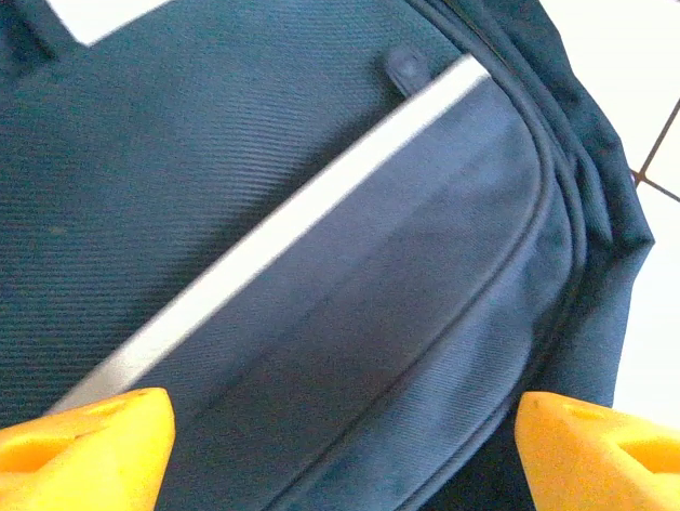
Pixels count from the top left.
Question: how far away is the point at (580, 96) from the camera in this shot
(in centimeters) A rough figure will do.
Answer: 16

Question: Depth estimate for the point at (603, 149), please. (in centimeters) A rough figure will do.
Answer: 16

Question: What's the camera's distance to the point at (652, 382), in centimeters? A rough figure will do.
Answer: 19

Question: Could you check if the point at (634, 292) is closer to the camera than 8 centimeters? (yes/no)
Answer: No.

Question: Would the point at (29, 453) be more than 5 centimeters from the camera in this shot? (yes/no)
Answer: Yes.

